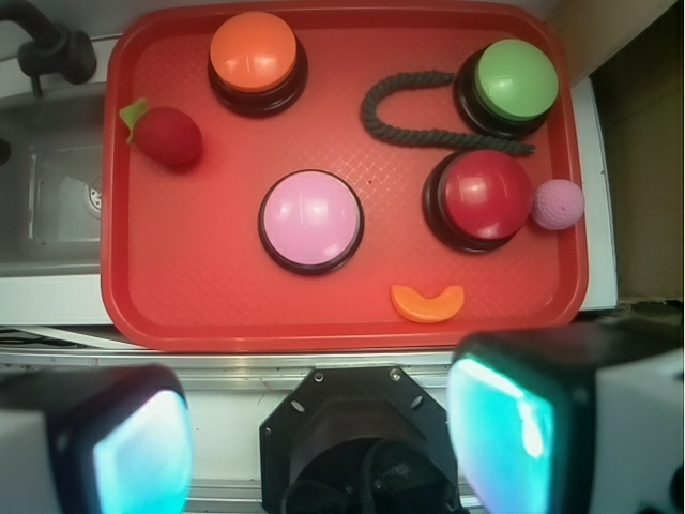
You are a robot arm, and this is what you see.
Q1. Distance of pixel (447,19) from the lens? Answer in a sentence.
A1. Its depth is about 31.2 centimeters.

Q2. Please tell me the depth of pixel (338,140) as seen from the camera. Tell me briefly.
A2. Maybe 31.0 centimeters.

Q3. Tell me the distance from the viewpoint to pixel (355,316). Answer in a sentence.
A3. That's 30.0 centimeters.

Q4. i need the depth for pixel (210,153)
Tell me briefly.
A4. About 30.9 centimeters.

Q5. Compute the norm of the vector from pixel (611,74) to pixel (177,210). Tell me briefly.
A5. About 43.5 centimeters.

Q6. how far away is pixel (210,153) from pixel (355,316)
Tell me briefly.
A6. About 19.1 centimeters, straight-line.

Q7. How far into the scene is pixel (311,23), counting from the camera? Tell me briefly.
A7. 31.5 centimeters from the camera.

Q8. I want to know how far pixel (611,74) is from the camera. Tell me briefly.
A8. About 31.5 centimeters from the camera.

